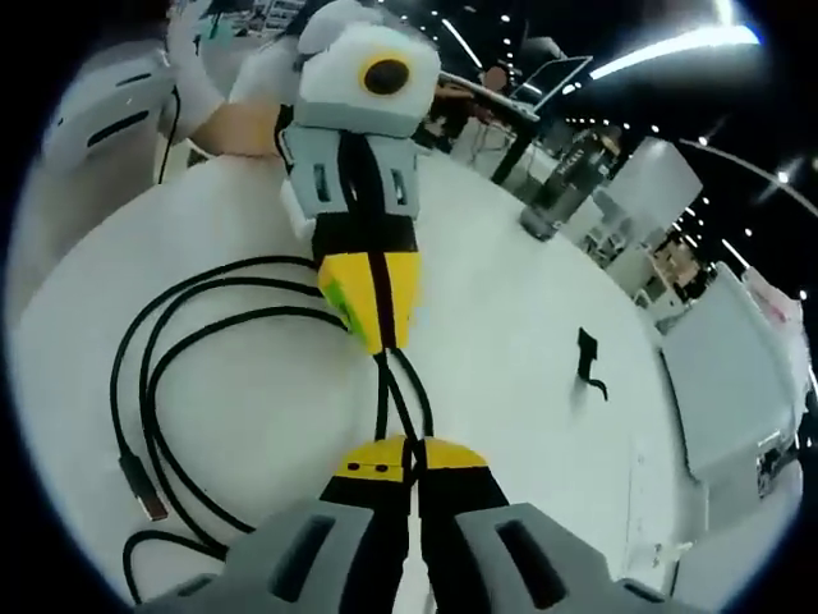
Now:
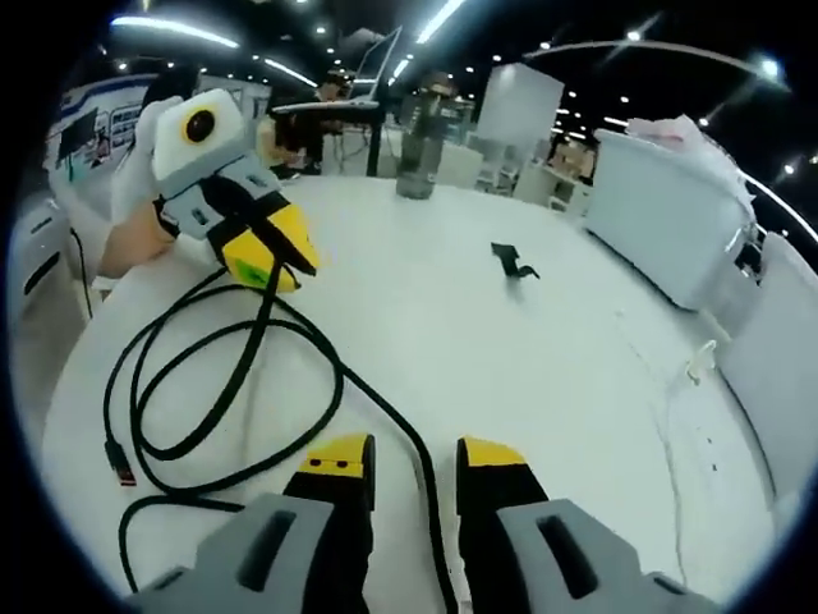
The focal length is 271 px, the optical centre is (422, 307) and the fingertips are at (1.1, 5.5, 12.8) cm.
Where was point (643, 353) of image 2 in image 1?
[634, 509]
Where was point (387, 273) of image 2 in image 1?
[477, 314]
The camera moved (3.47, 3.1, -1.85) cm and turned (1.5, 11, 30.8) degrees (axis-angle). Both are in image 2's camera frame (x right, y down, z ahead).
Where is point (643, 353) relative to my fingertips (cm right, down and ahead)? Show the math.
In image 1: (634, 509)
Lens distortion: too large to triangulate
Depth ≈ 22.4 cm
Right of the camera ≈ 24.6 cm
Down from the camera ≈ 5.1 cm
Offset = (right, down, depth) - fingertips = (24.6, 5.1, 22.4) - (1.1, 5.5, 12.8) = (23.5, -0.4, 9.6) cm
If I closed now, would that point be between the fingertips? no
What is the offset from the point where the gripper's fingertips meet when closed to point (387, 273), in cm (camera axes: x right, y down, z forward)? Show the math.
In image 1: (477, 314)
Lens distortion: small
Without the rotation = (477, 314) rotated by (-1.5, -11, -30.8) degrees = (424, 306)
Disparity in x = 424 - 387 = 37 px
Pixels from centre = 424 - 422 = 2 px
Depth = (focal length × move right - pixels from centre × move ahead) / disparity = (271 × 3.47 - 2 × (-1.85)) / 37 = (940.37 - (-3.7)) / 37 = 944.07 / 37 = 25.5 cm
Right of the camera = (x - centre x) × depth / focal length = (387 - 422) × 25.5 / 271 = -3.3 cm
Down from the camera = (y - centre y) × depth / focal length = (273 - 307) × 25.5 / 271 = -3.2 cm
Offset = (right, down, depth) - fingertips = (-3.3, -3.2, 25.5) - (1.1, 5.5, 12.8) = (-4.4, -8.7, 12.7) cm
If I closed now, would that point be between the fingertips? no
